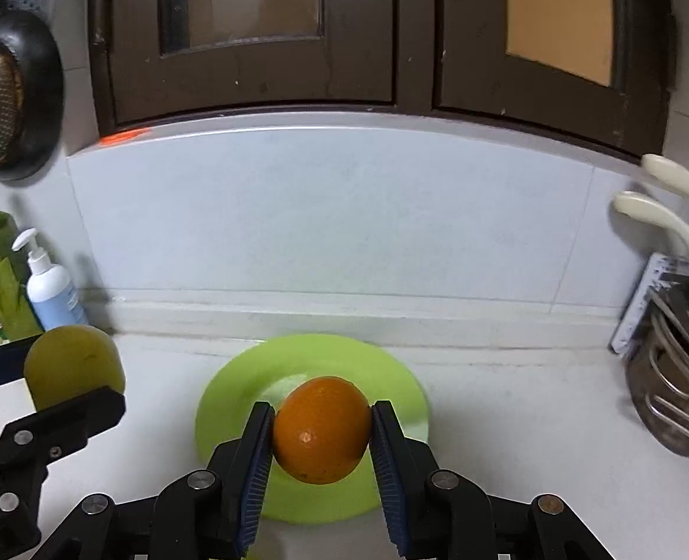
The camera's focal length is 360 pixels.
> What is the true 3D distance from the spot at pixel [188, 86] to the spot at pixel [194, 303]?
approx. 26.6 cm
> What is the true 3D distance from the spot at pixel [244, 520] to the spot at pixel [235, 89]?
approx. 40.7 cm
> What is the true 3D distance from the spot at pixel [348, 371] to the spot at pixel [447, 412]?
approx. 11.6 cm
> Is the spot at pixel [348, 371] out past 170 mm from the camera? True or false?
true
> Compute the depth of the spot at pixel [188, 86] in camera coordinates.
approx. 34.8 cm
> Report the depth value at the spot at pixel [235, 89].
approx. 35.5 cm
